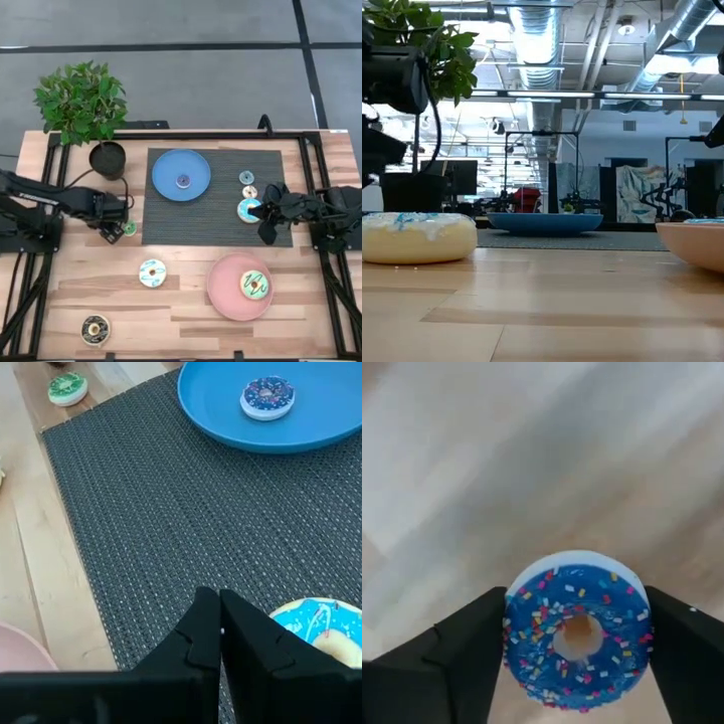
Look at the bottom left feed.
From where the camera stands, is the point at [289, 647] or the point at [46, 683] closer?

the point at [46, 683]

Checking: how far is the point at [172, 564] from the point at [353, 492]?

about 15.7cm

Could you tell me how far apart the point at [200, 533] and the point at [357, 403] really are?

about 19.3cm

